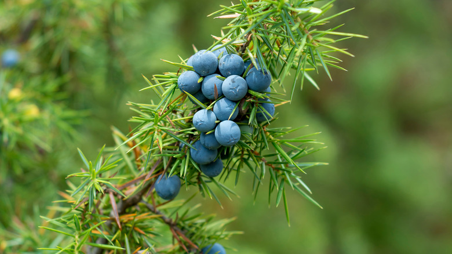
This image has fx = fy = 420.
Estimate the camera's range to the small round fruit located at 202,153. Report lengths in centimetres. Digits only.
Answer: 11.3
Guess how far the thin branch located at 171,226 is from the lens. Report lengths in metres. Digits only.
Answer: 0.140
